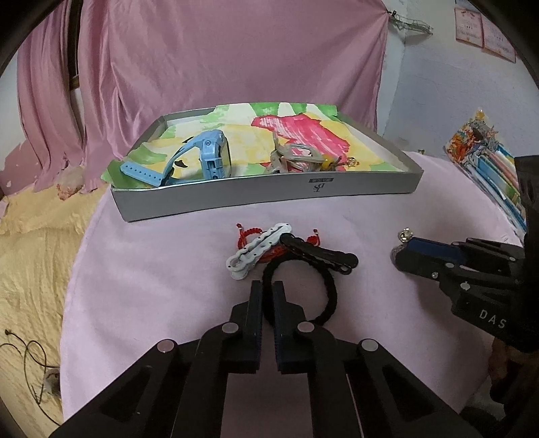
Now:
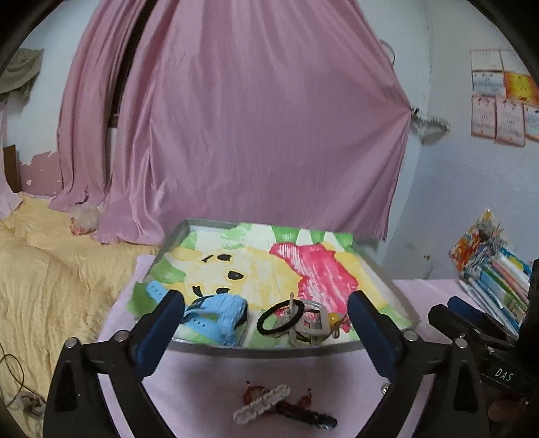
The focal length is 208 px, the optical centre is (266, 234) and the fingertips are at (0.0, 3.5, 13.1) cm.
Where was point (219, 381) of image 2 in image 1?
[208, 232]
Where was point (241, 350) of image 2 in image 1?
[230, 181]
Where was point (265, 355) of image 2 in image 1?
[257, 188]
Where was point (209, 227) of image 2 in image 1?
[186, 117]
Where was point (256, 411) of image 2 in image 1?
[254, 254]
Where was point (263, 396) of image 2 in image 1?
[260, 236]
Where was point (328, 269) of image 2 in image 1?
[315, 133]
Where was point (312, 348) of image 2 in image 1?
[309, 176]
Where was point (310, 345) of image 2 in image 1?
[304, 174]
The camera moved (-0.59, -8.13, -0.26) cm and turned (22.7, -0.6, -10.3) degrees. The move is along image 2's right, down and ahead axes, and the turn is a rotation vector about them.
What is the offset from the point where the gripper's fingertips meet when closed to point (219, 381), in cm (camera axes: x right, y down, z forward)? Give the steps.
Same point in image 1: (208, 232)
Lens distortion: too large to triangulate
Depth by eye ≈ 14.8 cm
Right of the camera ≈ -4.2 cm
Down from the camera ≈ 13.1 cm
From the fingertips = (right, down, depth) − fingertips = (-4.2, 13.1, 14.8) − (0.0, 3.5, 13.1) = (-4.2, 9.6, 1.7) cm
Between the fingers? no
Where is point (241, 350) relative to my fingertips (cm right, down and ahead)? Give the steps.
Same point in image 1: (230, 181)
Lens distortion: too large to triangulate
Depth by eye ≈ 16.0 cm
Right of the camera ≈ -2.2 cm
Down from the camera ≈ 10.0 cm
From the fingertips = (right, down, depth) − fingertips = (-2.2, 10.0, 16.0) − (0.0, 3.5, 13.1) = (-2.2, 6.5, 2.9) cm
Between the fingers? no
